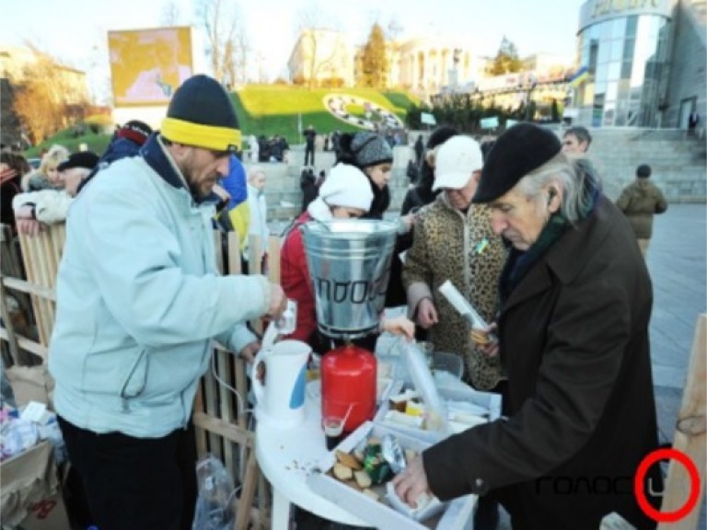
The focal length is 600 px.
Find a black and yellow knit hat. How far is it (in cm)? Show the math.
Location: (202, 116)
Edge pixels: (174, 93), (239, 148)
Apparent size = √((239 - 174)² + (148 - 93)²) = 85 px
Physical size ≈ 23.0 cm
Depth = focal length × physical size / apparent size = 600 × 23.0 / 85 = 162.4 cm
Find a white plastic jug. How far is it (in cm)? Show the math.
Location: (282, 384)
Edge pixels: (276, 426), (286, 340)
Apparent size = √((286 - 276)² + (426 - 340)²) = 87 px
Physical size ≈ 25.1 cm
Depth = focal length × physical size / apparent size = 600 × 25.1 / 87 = 173.1 cm
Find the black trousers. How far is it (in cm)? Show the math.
Location: (136, 478)
Edge pixels: (66, 448), (195, 500)
Apparent size = √((195 - 66)² + (500 - 448)²) = 139 px
Physical size ≈ 41.5 cm
Depth = focal length × physical size / apparent size = 600 × 41.5 / 139 = 179.1 cm
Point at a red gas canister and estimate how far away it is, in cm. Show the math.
Location: (349, 385)
Edge pixels: (346, 345), (351, 431)
Apparent size = √((351 - 346)² + (431 - 345)²) = 86 px
Physical size ≈ 23.8 cm
Depth = focal length × physical size / apparent size = 600 × 23.8 / 86 = 166.0 cm
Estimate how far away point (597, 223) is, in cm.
138.3
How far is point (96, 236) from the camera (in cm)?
148.5
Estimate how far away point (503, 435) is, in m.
1.335
